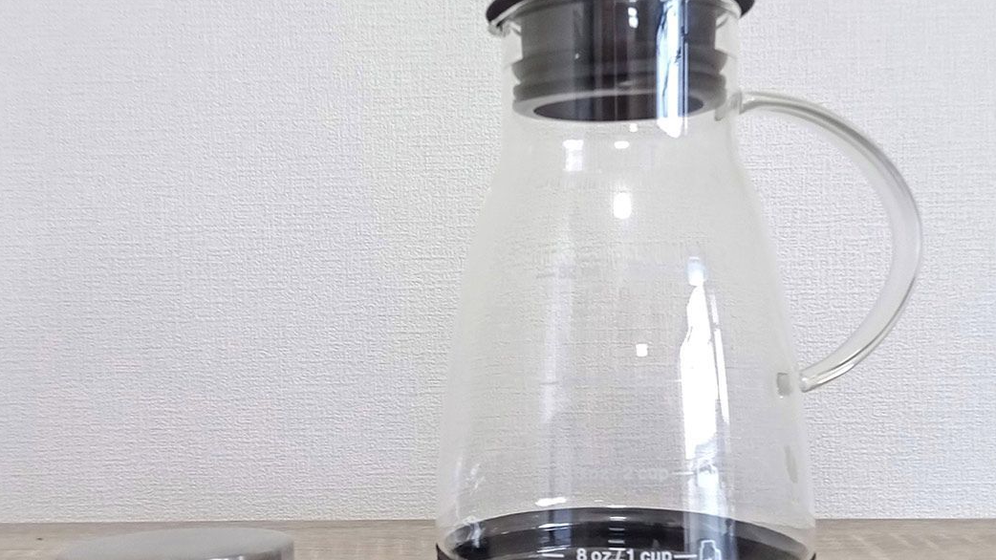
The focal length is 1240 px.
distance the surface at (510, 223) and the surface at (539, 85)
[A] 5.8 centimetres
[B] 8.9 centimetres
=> A
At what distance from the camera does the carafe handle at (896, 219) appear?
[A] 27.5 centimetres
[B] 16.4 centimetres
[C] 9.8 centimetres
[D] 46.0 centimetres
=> D
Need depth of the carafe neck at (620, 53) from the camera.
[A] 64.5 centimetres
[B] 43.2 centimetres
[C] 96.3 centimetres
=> B
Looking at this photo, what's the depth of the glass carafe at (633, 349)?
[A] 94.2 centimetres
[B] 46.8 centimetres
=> B
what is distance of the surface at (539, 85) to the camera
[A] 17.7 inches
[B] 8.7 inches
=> A
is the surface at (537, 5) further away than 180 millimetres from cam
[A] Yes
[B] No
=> A
